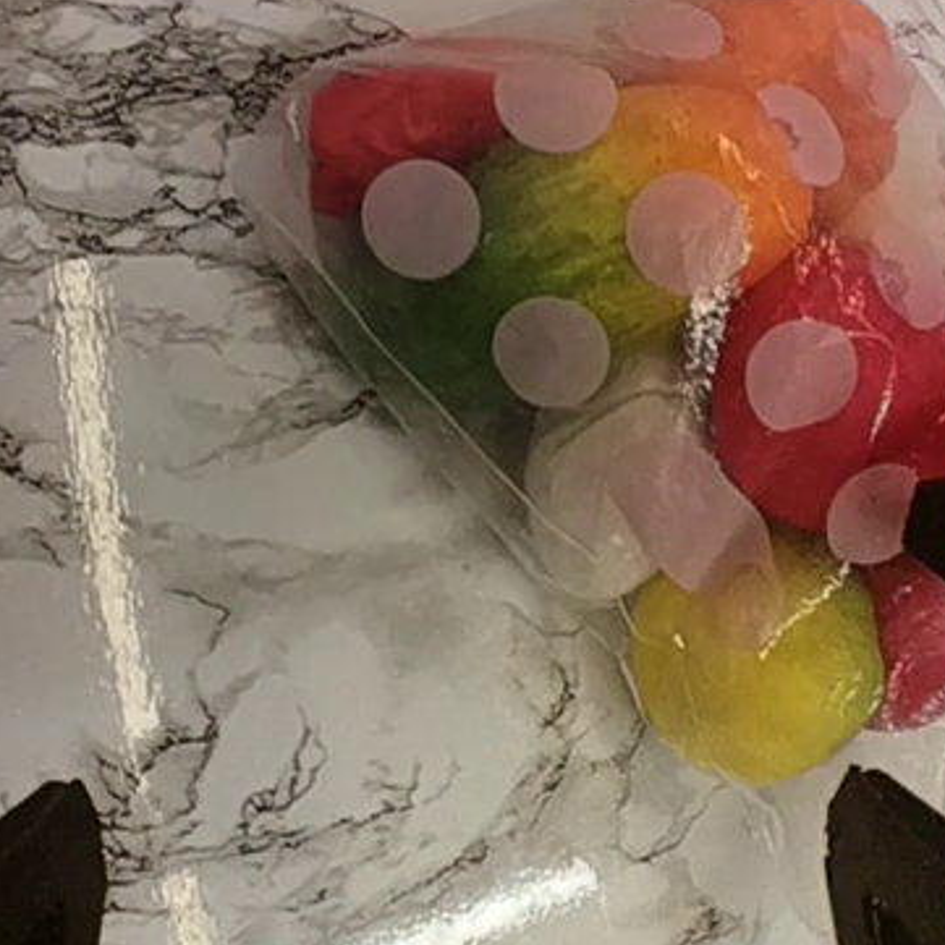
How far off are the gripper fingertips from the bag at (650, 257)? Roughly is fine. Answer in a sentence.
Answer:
The gap from the gripper tips to the bag at (650, 257) is around 131 millimeters.
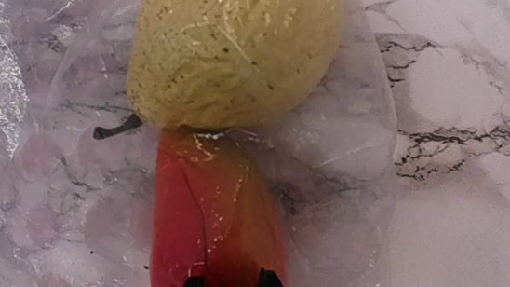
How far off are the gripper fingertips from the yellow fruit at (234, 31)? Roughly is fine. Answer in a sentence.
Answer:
The gap from the gripper tips to the yellow fruit at (234, 31) is around 80 millimeters.
